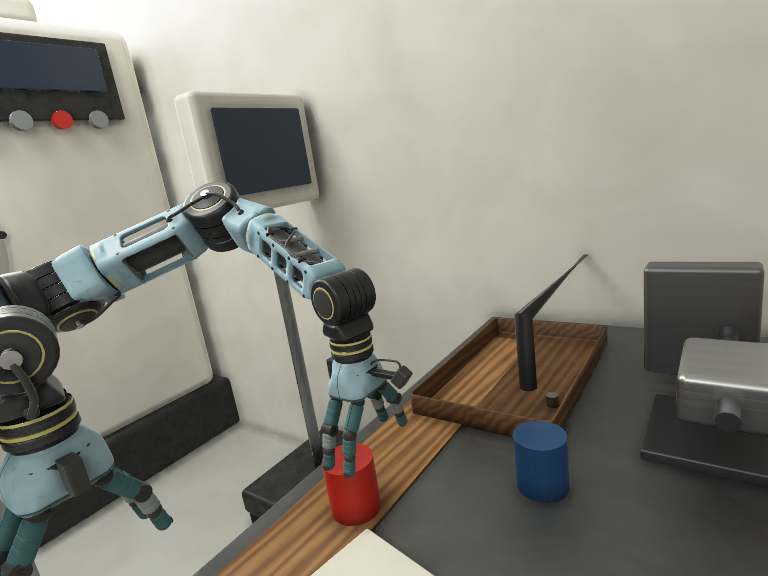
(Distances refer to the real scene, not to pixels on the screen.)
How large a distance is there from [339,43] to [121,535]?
203.6cm

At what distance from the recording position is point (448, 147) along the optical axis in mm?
1438

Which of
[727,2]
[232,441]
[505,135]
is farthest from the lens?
[232,441]

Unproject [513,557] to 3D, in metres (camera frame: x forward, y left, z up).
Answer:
(0.621, -0.171, -0.356)

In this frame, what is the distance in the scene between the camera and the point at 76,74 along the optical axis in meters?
1.90

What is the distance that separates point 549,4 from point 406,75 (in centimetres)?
44.3

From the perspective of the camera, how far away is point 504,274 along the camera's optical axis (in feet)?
4.77

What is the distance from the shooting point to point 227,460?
228.0 centimetres

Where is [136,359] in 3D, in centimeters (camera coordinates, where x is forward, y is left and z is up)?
(216.5, 114.2, -33.0)

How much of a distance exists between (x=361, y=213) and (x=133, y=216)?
1.14 m

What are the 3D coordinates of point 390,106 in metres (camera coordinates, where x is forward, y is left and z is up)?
(1.511, -0.021, 0.584)

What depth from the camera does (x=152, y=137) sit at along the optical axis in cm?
230.6

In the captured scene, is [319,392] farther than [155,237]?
Yes

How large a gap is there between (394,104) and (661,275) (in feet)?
3.13

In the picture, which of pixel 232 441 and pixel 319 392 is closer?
pixel 319 392

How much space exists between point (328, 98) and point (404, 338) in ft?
2.96

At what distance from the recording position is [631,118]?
1145mm

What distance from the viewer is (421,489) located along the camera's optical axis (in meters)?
0.77

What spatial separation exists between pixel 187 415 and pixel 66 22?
2131 mm

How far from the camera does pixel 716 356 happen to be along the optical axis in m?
0.71

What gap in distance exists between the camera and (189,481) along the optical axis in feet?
7.08

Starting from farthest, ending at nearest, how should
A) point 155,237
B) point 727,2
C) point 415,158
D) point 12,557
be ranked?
point 415,158 → point 727,2 → point 155,237 → point 12,557

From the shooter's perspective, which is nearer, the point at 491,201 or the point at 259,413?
the point at 491,201
